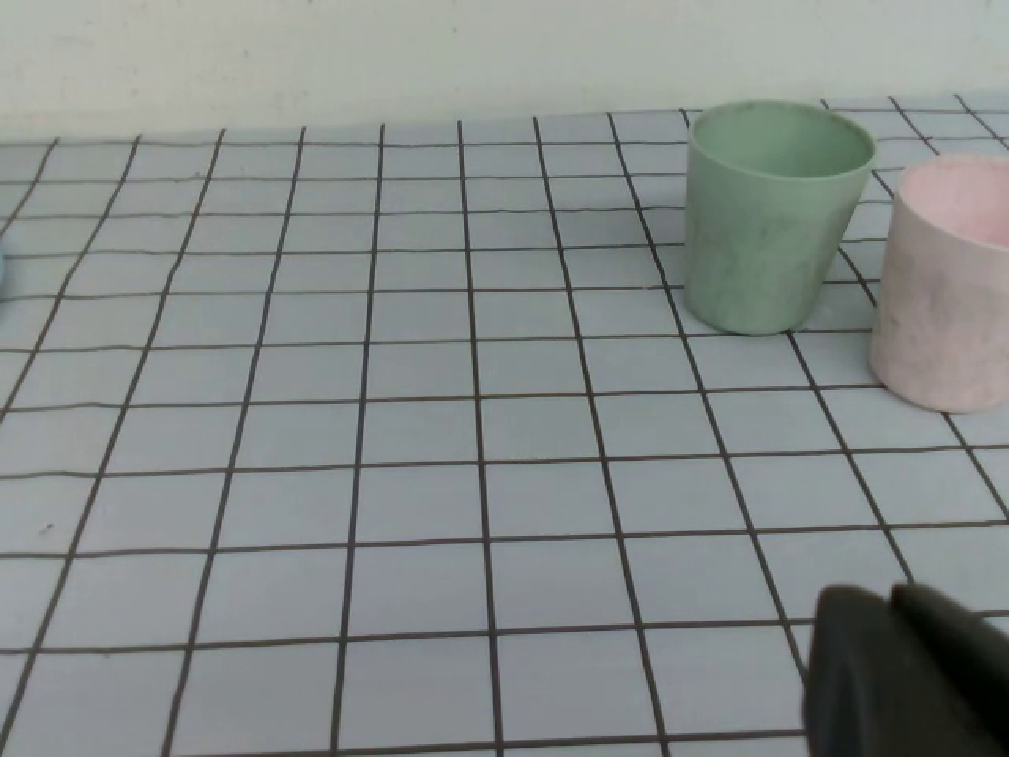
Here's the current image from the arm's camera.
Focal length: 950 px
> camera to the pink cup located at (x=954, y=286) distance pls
about 33.8 centimetres
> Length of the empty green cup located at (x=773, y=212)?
about 9.7 centimetres
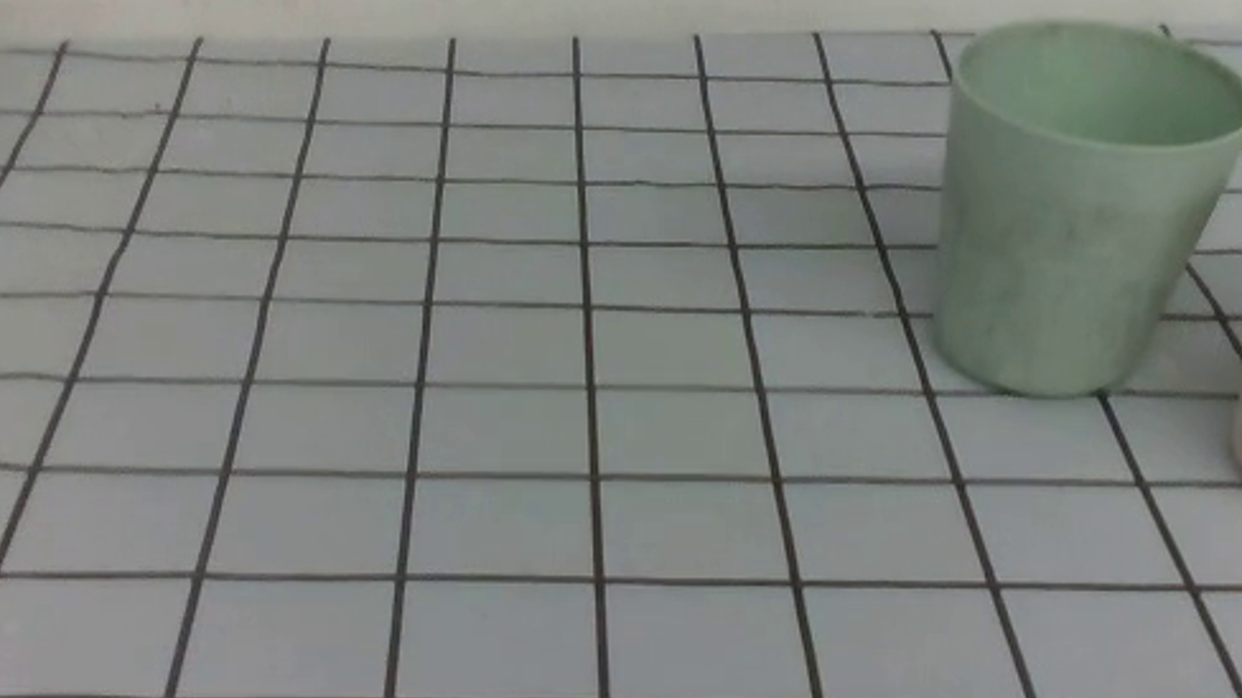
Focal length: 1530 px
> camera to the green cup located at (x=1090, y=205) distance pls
about 35.9 centimetres
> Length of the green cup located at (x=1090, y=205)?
about 9.7 centimetres
